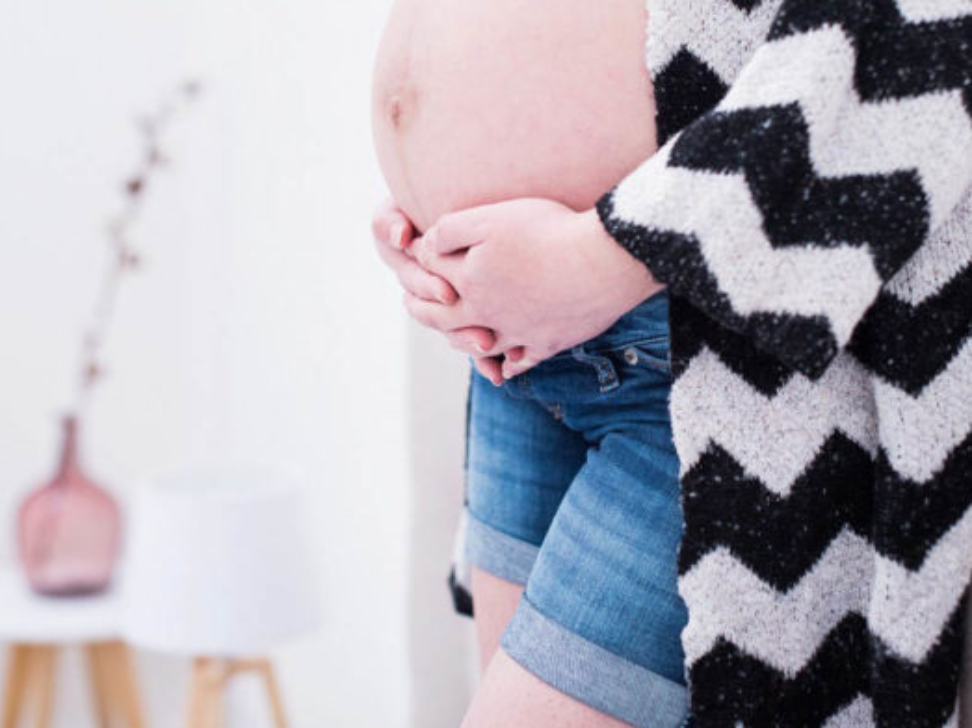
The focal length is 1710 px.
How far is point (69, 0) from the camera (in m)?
2.891
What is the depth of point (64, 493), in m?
2.638
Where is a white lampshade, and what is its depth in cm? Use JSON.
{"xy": [218, 565], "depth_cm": 231.1}
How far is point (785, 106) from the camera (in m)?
1.343
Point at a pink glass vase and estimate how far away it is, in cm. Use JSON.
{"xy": [69, 528], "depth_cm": 261.9}
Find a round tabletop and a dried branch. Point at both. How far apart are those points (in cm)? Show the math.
Round tabletop: pixel (30, 611), depth: about 254.3 cm
Dried branch: pixel (119, 236), depth: about 294.4 cm
Offset in the image plane: about 56.3 cm
Depth offset = 294.4 - 254.3 = 40.1 cm
Total distance = sqrt(offset in the image plane^2 + depth offset^2) = sqrt(56.3^2 + 40.1^2) = 69.1 cm
